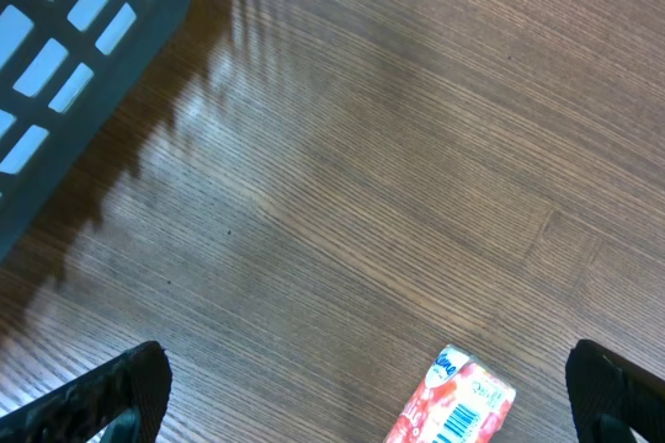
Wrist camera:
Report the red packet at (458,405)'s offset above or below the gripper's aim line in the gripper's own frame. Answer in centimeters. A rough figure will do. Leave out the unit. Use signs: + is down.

9

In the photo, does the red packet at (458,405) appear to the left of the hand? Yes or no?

No

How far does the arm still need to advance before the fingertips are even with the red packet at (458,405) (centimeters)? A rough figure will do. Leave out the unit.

6

